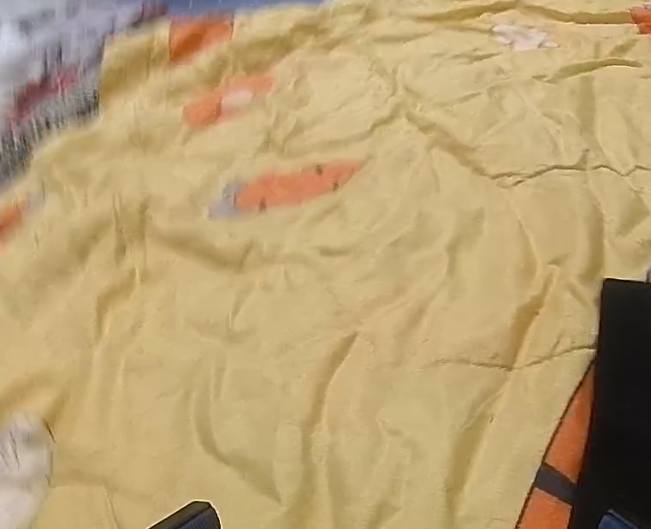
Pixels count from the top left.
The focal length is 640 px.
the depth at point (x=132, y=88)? roughly 65.3 cm
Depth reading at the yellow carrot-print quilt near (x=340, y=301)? roughly 28.8 cm
